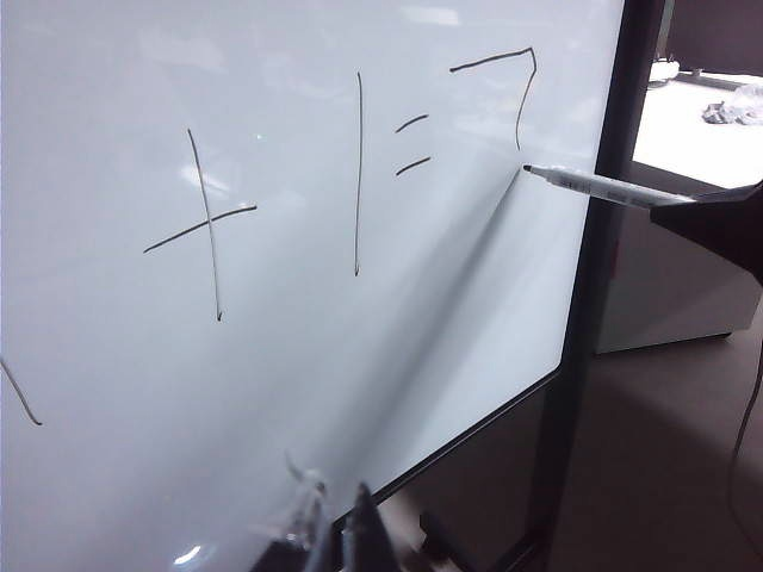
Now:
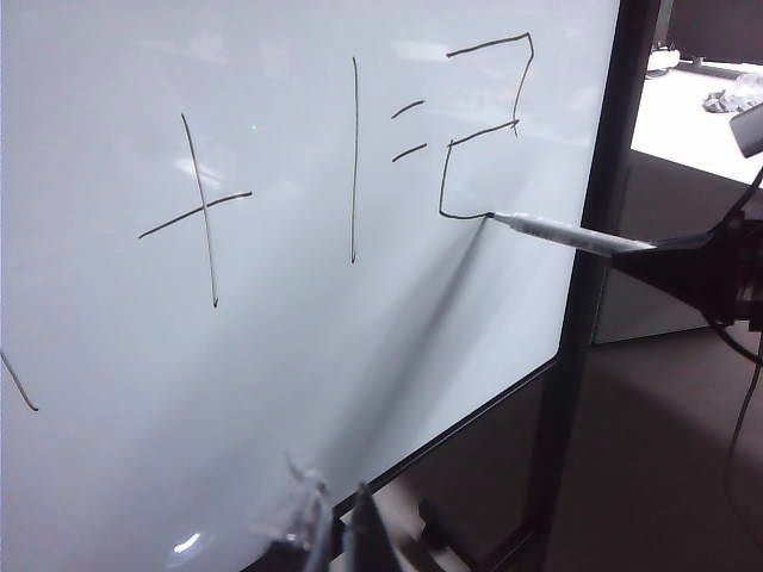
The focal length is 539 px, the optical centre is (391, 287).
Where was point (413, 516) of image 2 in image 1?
[413, 527]
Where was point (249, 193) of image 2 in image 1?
[254, 207]
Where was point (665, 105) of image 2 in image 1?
[665, 115]
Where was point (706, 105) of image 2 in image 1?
[705, 116]
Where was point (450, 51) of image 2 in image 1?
[453, 67]
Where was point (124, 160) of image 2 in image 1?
[129, 173]
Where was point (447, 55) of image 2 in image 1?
[450, 70]
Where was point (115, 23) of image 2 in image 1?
[121, 37]
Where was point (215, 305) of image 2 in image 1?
[218, 319]
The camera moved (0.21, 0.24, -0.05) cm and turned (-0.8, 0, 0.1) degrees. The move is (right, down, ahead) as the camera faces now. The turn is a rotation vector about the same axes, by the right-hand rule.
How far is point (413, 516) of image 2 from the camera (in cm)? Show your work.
Match in image 1: (413, 527)
Lens distortion: small
With the camera's turn undone = (413, 527) rotated by (0.8, 0, -0.1) degrees = (413, 518)
Disparity in y = 518 − 516 = 2 px, too small to triangulate
Depth ≈ 121.3 cm
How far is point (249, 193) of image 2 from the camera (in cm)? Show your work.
Match in image 1: (254, 207)
Lens distortion: small
With the camera's turn undone = (254, 207) rotated by (0.8, 0, -0.1) degrees = (254, 200)
Disparity in y = 200 − 193 = 7 px, too small to triangulate
Depth ≈ 29.4 cm
